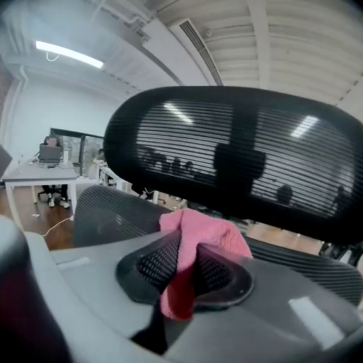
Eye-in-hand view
the point at (121,246) distance to camera = 0.061 m
the pink cloth located at (194,249) → the point at (156,84) length = 3.221 m
estimated depth of the point at (156,84) = 2.051 m
the pink cloth located at (194,249) range from camera = 0.097 m
extra depth of the point at (94,165) over the point at (216,256) = 2.506 m
the point at (205,263) to the point at (94,165) dist = 3.593 m
